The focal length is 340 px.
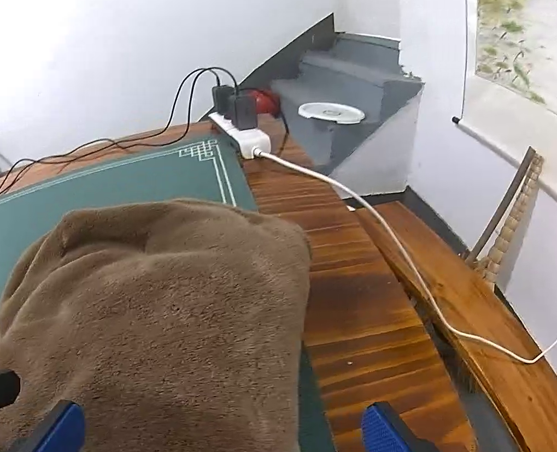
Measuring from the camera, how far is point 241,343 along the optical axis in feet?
0.598

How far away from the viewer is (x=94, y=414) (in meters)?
0.135

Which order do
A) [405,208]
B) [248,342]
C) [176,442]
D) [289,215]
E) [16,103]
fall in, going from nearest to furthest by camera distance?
[176,442] → [248,342] → [289,215] → [405,208] → [16,103]

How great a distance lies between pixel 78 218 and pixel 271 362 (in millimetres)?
205

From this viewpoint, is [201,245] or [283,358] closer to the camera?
[283,358]

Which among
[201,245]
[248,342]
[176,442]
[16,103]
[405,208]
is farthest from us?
[16,103]

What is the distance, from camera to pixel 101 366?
158 millimetres

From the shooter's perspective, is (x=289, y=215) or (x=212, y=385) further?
(x=289, y=215)

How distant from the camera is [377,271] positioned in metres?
0.355

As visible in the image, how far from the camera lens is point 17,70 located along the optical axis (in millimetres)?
1544

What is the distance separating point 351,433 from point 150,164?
585mm

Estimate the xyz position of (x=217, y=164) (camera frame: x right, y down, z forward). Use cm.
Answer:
(-10.6, -11.4, 60.1)

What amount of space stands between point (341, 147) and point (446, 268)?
0.778 meters

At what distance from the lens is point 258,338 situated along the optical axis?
0.618ft

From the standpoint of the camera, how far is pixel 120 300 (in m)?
0.198

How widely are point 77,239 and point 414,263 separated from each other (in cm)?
75.8

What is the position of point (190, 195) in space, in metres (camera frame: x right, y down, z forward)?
(-0.133, -0.049, 0.510)

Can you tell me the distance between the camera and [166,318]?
18.8cm

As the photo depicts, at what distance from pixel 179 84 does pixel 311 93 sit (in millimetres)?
859

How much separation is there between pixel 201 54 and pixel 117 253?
7.082 feet

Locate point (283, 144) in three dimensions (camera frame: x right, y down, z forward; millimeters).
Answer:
(14, -164, 672)

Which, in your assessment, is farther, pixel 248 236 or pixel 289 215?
pixel 289 215

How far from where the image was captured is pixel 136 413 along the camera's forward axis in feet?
0.452
